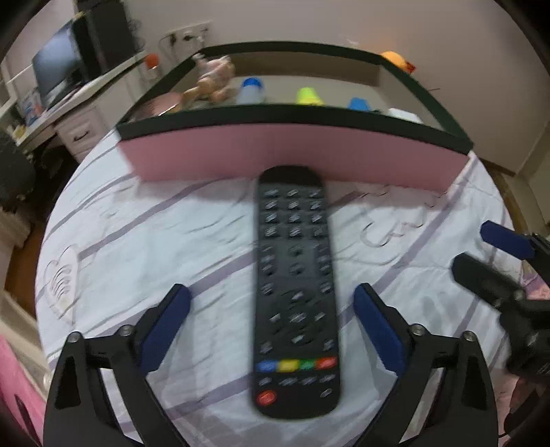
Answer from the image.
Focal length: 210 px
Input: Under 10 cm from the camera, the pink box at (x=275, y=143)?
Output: No
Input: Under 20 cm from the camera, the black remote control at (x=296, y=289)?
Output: Yes
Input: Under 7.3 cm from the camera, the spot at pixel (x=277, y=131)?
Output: No
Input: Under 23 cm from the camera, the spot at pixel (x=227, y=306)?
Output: Yes
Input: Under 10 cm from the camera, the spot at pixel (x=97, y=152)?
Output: No
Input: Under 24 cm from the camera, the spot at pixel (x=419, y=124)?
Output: Yes
